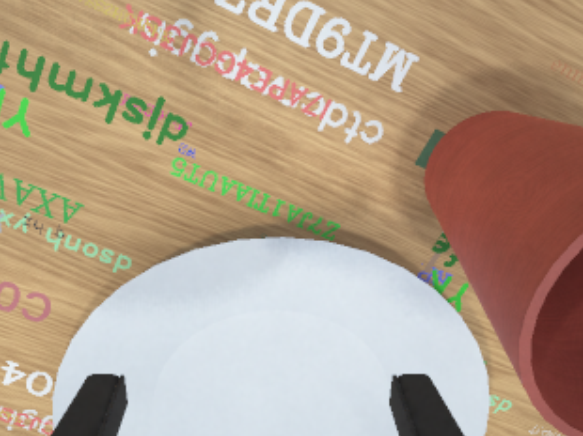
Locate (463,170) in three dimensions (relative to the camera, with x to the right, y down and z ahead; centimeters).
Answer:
(6.3, -1.8, 18.0)

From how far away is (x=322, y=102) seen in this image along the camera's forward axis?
203 mm

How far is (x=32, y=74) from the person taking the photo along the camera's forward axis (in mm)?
188

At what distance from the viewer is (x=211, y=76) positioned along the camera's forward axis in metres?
0.194

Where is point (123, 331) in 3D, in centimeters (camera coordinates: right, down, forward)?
(-8.0, 5.3, 23.0)

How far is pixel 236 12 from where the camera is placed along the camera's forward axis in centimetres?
18.4

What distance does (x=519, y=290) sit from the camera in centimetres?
12.7

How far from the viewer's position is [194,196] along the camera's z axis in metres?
0.217

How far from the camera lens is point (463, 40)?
0.197 meters

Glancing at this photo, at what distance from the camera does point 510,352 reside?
5.34 inches

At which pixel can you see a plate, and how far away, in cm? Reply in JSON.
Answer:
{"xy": [269, 388], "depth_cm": 26.4}
